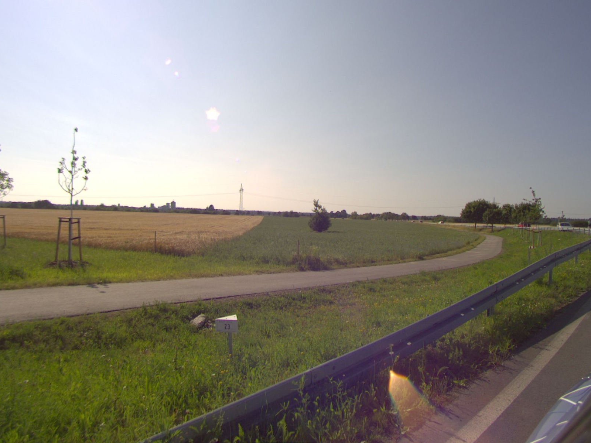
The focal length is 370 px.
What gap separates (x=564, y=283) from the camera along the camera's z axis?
8470mm

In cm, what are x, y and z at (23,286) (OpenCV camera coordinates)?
(-687, 159, 896)

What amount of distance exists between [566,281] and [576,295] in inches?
48.6

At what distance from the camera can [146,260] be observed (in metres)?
15.9

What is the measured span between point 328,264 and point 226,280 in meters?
7.15

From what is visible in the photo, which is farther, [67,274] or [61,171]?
[61,171]

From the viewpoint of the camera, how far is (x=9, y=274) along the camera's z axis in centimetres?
978

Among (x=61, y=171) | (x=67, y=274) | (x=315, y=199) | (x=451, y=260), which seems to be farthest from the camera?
(x=315, y=199)

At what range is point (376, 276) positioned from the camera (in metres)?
14.8

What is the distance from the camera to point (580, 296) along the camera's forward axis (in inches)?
295

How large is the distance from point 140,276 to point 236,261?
19.0 feet

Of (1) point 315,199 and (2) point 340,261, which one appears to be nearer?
(2) point 340,261

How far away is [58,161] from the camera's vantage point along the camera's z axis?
13.3m

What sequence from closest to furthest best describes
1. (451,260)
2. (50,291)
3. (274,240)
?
1. (50,291)
2. (451,260)
3. (274,240)

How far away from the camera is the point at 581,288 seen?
8.14m

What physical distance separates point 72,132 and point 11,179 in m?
9.76

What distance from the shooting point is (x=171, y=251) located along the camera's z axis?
62.1ft

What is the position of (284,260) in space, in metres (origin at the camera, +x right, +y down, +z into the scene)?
(-0.52, 1.78, 17.55)

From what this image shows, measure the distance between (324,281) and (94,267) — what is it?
8.30 metres

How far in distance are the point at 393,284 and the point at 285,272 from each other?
4248 millimetres

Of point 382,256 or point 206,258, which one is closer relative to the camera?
point 206,258

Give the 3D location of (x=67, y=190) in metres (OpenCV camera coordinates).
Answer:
(-8.52, -1.11, 13.29)

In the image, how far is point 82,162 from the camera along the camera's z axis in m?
13.6
